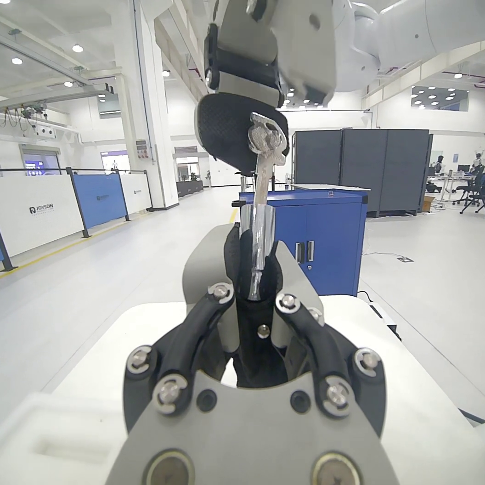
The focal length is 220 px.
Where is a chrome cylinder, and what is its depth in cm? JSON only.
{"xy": [256, 217], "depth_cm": 11.4}
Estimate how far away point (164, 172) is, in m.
5.712
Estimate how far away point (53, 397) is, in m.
0.277
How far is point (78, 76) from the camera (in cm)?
432.7
